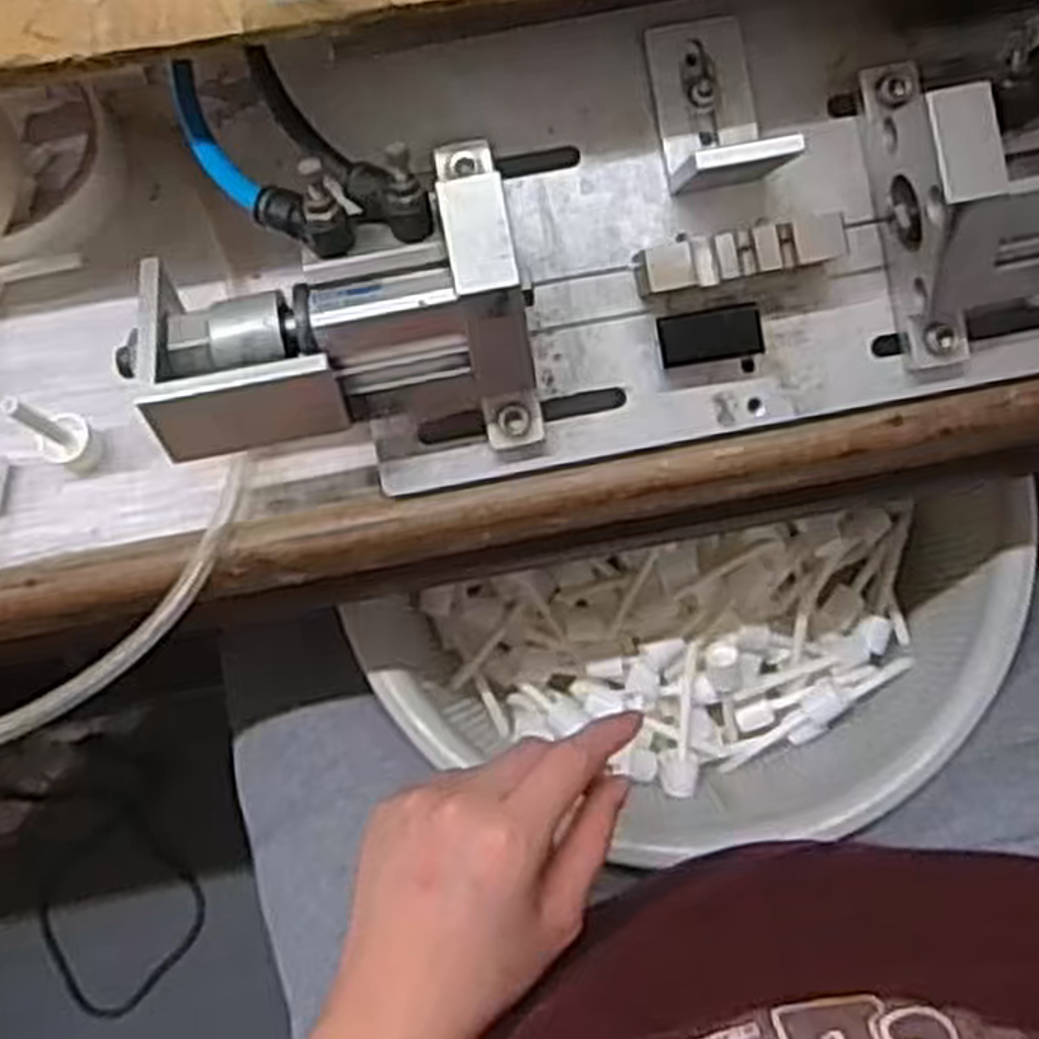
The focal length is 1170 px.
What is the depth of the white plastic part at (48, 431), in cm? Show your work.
Edge pixels: (2, 403), (102, 460)
True span ~ 4.1 cm
Span in pixels = sqrt((102 - 2)**2 + (460 - 403)**2) = 115 px
Distance = focal length * true span / span in pixels = 1170 * 4.1 / 115 = 41.7 cm
